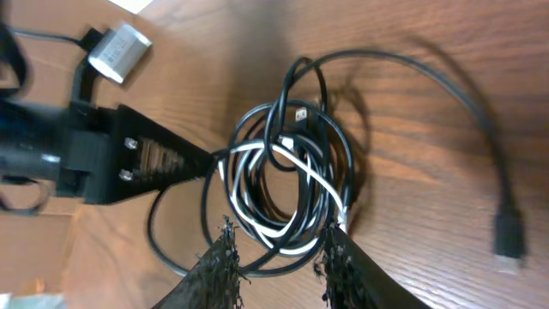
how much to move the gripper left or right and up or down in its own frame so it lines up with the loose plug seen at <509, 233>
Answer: 120 mm right / 24 mm down
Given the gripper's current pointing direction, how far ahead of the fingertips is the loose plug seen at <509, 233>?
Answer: 39 mm
